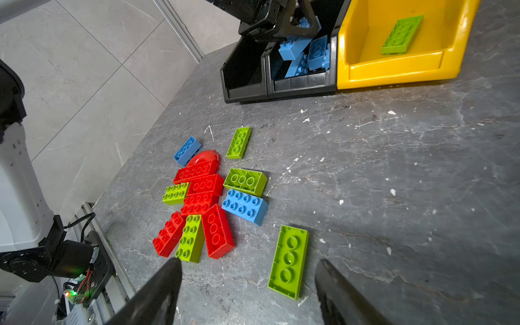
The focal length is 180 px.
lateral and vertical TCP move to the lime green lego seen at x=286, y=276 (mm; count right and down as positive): [42, 102]
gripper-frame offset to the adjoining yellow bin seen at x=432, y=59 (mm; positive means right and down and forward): [205, -93, 163]
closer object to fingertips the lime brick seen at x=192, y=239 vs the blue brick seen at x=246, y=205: blue brick
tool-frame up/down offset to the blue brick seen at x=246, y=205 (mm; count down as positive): 77
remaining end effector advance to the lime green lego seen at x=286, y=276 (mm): 60
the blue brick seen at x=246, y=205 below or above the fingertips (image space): above
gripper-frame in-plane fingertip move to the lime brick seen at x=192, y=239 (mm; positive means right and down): [-81, 131]
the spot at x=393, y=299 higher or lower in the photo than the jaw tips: lower
